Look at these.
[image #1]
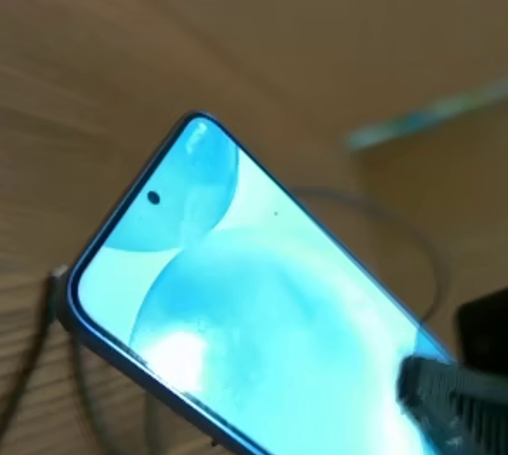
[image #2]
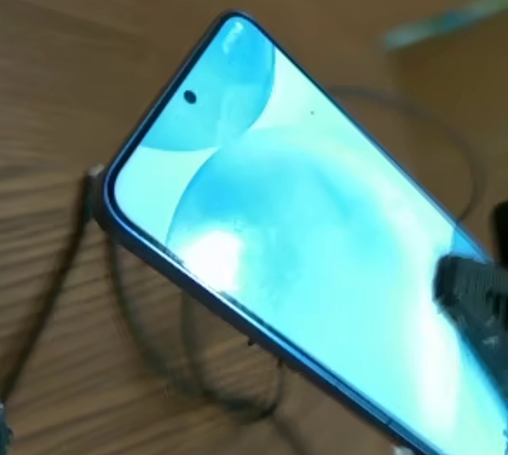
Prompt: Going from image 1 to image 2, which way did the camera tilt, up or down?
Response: Down.

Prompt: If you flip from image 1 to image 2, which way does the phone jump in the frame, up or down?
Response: Up.

